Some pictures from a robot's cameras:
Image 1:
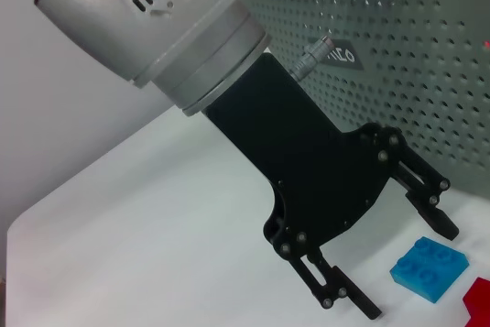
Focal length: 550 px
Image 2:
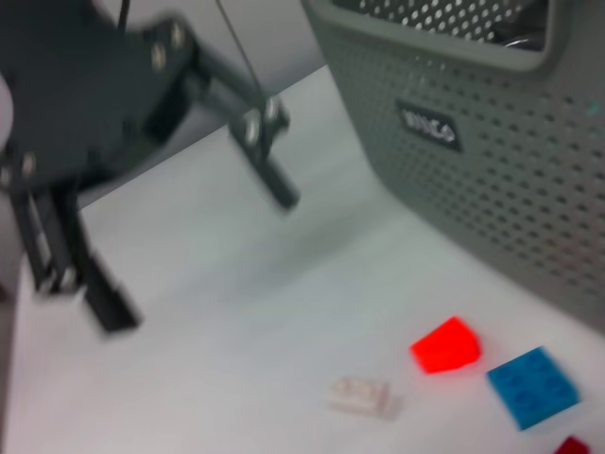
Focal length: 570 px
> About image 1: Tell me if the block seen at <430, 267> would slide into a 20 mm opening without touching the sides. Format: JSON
{"result": false}
